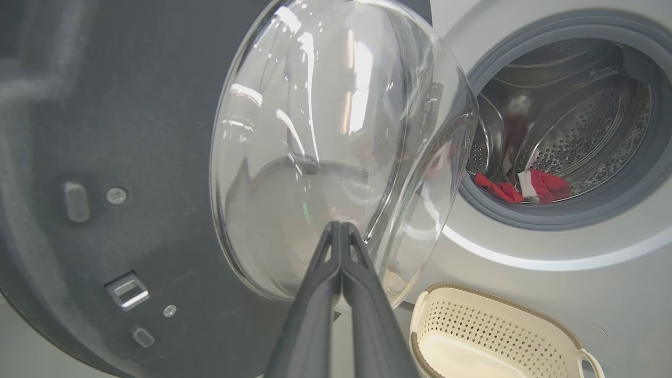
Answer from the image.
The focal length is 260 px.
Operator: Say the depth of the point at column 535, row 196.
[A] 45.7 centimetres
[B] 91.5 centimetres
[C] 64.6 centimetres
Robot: A
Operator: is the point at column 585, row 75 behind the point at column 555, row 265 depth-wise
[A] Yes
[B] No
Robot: A
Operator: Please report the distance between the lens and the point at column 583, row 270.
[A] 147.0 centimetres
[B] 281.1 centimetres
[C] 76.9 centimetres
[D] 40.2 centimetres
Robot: D
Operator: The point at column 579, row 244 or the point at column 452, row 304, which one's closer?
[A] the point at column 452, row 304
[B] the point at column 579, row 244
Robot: B
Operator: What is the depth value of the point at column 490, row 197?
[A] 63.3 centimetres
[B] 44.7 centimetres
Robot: B
